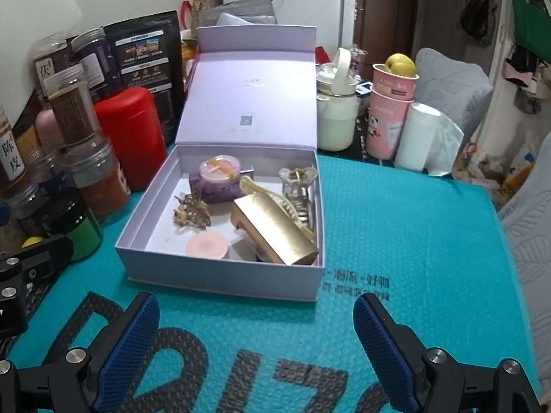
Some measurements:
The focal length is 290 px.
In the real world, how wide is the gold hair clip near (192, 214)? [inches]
1.9 inches
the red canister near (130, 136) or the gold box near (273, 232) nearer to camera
The gold box
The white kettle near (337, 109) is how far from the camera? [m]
0.472 metres
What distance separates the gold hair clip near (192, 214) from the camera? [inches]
15.3 inches
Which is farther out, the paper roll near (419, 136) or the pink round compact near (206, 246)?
The paper roll
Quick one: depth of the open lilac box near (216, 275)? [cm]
29.0 centimetres
